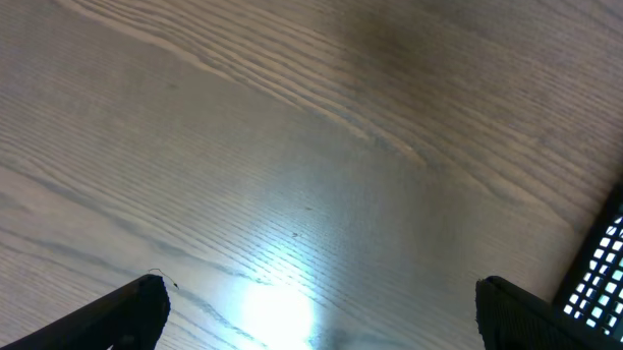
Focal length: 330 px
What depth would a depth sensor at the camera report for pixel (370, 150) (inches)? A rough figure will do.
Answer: 13 inches
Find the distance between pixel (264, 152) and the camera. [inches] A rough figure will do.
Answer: 14 inches
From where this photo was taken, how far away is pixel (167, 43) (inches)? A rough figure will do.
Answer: 14 inches
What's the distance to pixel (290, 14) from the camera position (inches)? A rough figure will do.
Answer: 14 inches
